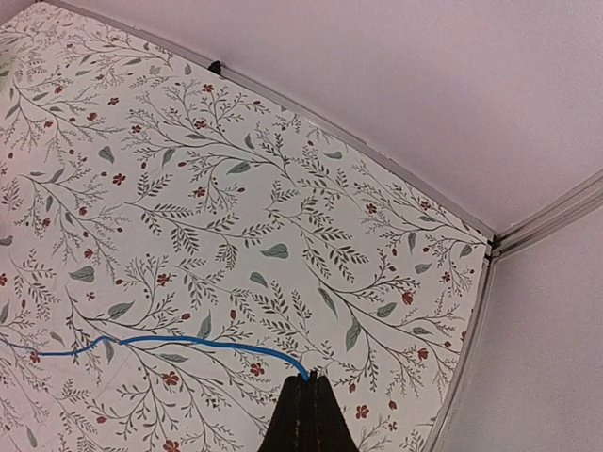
Query: Is it more than 840 mm from the camera to pixel (x=410, y=250)?
[a] Yes
[b] No
Result: [b] No
Query: Is it more than 800 mm from the camera to pixel (x=315, y=256)?
[a] Yes
[b] No
Result: [b] No
Query: Is it more than 900 mm from the camera to pixel (x=155, y=132)?
[a] No
[b] Yes
Result: [a] No
Query: Is it more than 200 mm from the camera to pixel (x=181, y=383)?
[a] No
[b] Yes
Result: [b] Yes
Query: Is it more than 300 mm from the camera to pixel (x=121, y=93)?
[a] No
[b] Yes
Result: [b] Yes
